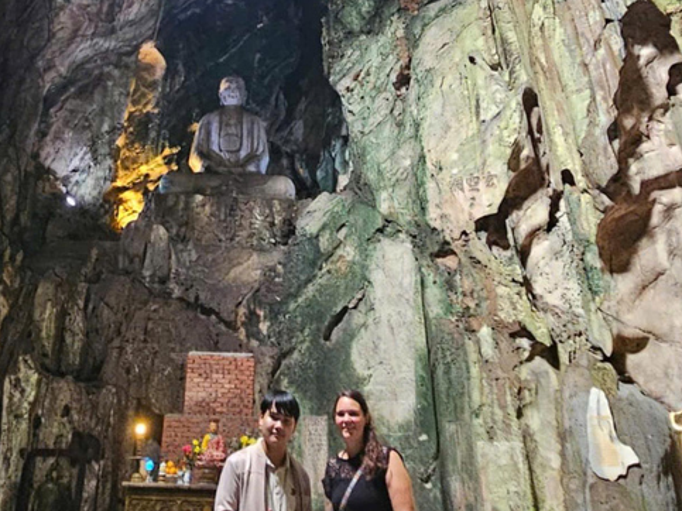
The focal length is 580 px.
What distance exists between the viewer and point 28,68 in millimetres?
9685

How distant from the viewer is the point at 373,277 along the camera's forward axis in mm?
8497

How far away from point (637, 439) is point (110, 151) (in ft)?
34.8

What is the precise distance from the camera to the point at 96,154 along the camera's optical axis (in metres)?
11.7

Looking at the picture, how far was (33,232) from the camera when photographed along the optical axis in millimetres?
9753

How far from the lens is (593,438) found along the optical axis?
617cm

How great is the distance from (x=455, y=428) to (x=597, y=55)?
15.0 feet

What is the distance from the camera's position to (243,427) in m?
6.74

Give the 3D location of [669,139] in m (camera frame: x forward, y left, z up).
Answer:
(5.96, -3.12, 1.13)

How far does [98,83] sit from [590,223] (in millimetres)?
9875

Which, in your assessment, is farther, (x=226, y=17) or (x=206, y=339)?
(x=226, y=17)

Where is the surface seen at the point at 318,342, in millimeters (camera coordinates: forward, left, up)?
(8353, 353, -1238)

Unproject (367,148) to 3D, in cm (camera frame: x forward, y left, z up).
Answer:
(949, -41, 175)

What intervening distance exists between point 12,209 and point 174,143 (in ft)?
18.7

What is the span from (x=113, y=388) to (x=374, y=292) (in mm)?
3940

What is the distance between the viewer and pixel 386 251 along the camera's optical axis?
8561 millimetres

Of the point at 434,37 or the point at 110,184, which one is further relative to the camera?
the point at 110,184

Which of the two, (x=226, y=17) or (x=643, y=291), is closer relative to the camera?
(x=643, y=291)

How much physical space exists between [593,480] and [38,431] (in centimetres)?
664

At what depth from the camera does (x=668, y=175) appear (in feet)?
19.5

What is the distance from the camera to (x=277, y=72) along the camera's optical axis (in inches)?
621

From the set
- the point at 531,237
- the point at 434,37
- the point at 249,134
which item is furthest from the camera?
the point at 249,134

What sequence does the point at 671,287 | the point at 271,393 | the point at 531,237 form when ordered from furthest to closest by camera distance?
the point at 531,237 → the point at 671,287 → the point at 271,393
